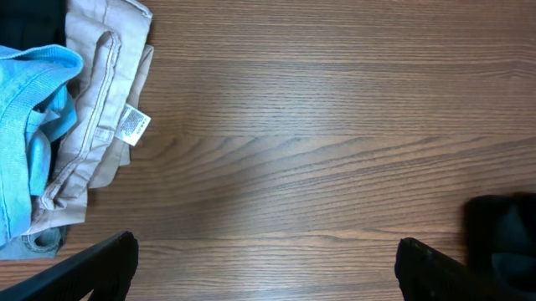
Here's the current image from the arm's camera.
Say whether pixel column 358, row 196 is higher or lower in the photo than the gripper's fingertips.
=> Higher.
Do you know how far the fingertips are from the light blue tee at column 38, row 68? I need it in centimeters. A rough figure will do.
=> 20 cm.
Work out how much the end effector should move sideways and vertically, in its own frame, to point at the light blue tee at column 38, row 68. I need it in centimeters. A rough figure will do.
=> Left: 16 cm, up: 4 cm.
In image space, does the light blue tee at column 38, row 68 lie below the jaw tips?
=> No.
